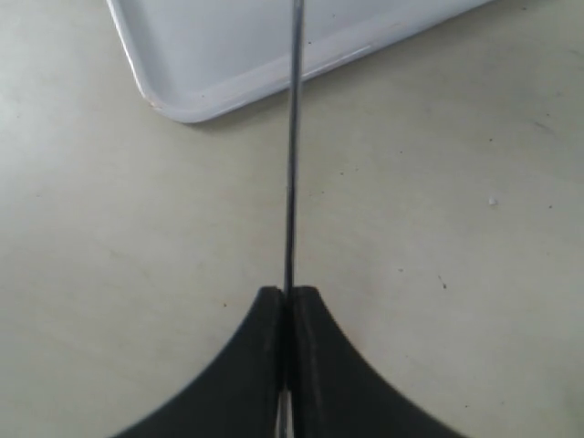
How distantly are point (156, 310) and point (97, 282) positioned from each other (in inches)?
1.45

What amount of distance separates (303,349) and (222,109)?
176 millimetres

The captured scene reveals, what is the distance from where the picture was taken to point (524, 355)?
0.218 meters

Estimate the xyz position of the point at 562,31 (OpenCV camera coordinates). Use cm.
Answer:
(13.9, -8.7, 23.3)

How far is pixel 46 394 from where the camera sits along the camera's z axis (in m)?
0.242

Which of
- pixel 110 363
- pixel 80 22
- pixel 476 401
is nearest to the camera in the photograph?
pixel 476 401

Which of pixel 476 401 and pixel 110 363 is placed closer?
pixel 476 401

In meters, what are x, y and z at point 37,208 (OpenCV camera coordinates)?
(-0.141, 0.005, 0.254)

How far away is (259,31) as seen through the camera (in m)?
0.249

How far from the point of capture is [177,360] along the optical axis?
236 millimetres

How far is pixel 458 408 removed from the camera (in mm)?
219

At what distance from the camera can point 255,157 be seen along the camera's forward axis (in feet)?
0.799

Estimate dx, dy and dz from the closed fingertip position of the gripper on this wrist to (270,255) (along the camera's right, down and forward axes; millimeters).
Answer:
(-10, -3, 117)

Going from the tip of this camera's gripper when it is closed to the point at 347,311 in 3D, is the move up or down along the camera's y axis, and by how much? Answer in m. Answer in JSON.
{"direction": "down", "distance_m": 0.025}

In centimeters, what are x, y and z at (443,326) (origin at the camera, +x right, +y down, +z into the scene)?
(7.5, 6.2, 22.4)

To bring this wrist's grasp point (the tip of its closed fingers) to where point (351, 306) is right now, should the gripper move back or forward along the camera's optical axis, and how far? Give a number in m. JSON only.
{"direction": "forward", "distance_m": 0.109}

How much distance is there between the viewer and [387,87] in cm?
24.0

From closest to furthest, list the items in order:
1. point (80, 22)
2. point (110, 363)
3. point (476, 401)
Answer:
point (476, 401)
point (110, 363)
point (80, 22)

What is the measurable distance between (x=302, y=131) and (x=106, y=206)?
116mm

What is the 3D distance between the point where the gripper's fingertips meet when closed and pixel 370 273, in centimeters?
11.8

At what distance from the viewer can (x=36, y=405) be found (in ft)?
0.795

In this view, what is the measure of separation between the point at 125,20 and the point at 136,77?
3.6cm

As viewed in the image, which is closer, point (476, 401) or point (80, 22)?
point (476, 401)

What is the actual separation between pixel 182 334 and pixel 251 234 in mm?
64

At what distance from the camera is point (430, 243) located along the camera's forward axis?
22.9 cm

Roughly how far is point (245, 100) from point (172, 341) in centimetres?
13.2
